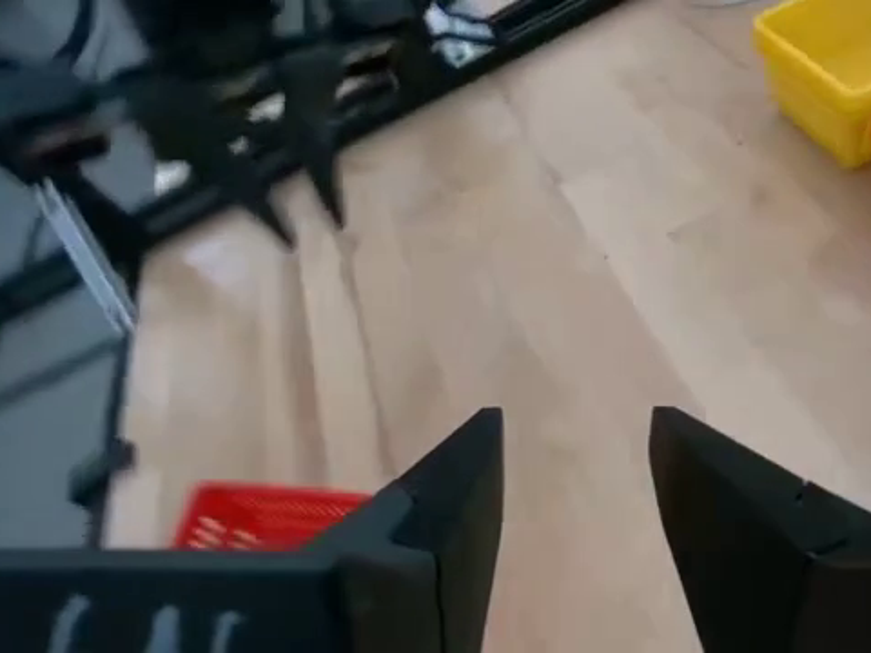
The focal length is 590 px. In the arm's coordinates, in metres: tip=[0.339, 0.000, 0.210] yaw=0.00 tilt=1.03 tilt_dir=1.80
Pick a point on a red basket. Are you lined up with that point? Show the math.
Red basket: at (245, 517)
Going straight down, the gripper lands at: (703, 631)
Error right in the picture: about -0.258 m
Error up in the picture: about 0.070 m
Picture right, in the arm's axes = (cos(yaw), sin(yaw)) = (cos(0.00), sin(0.00)) = (1.000, 0.000)
Picture up, in the arm's axes = (-sin(yaw), cos(yaw)) = (0.000, 1.000)
Move = error right * picture right + error up * picture up = -0.258 * (1.000, 0.000) + 0.070 * (0.000, 1.000) = (-0.258, 0.070) m
Target = tip + move = (0.339, 0.000) + (-0.258, 0.070) = (0.081, 0.070) m
Distance to move = sqrt((-0.258)^2 + 0.070^2) = 0.267 m
Lined up (within 0.02 m)? 0.267 >= 0.02, so no
